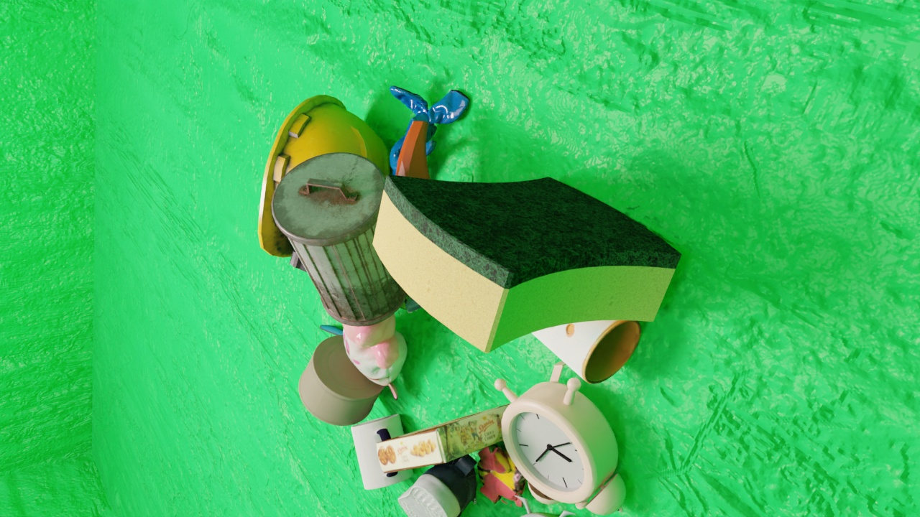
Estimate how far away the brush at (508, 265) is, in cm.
63.9
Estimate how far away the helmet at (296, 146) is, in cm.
97.3
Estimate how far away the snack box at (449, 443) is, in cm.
83.9
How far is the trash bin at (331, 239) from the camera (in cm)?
80.2
